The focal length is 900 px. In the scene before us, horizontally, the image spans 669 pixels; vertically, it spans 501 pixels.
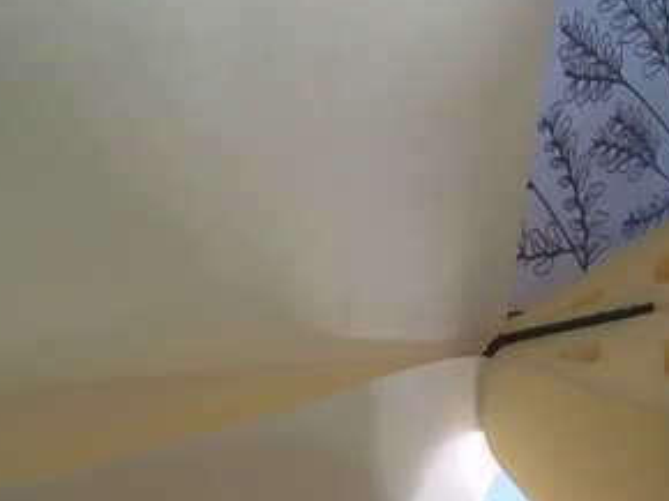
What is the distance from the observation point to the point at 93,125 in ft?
0.268

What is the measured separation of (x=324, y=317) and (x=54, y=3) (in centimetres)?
4.2

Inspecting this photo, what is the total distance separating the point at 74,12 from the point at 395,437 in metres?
0.062

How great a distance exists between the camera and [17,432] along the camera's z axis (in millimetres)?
85

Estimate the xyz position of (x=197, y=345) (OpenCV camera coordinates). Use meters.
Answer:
(-0.014, 0.010, 0.093)

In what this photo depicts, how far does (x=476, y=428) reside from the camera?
0.397 feet

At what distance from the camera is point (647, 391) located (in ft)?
0.285

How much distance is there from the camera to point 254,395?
0.323ft

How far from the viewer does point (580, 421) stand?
9.5 centimetres

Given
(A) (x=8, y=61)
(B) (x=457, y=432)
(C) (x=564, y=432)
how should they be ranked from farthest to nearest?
(B) (x=457, y=432) → (C) (x=564, y=432) → (A) (x=8, y=61)

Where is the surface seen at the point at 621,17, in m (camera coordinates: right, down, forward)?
(0.040, -0.033, 0.123)

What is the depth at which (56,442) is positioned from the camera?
0.285 feet

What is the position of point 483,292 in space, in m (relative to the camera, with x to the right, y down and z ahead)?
(0.020, 0.005, 0.116)

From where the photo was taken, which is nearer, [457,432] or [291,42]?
[291,42]

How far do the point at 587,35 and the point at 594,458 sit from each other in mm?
58

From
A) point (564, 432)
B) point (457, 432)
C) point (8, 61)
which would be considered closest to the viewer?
point (8, 61)

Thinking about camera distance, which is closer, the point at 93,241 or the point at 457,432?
the point at 93,241

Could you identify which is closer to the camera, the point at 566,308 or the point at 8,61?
the point at 8,61

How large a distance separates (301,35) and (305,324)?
3.1 centimetres

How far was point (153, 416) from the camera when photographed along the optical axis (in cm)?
9.2

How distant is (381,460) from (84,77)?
0.058 metres

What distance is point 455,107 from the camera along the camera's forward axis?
0.107 metres
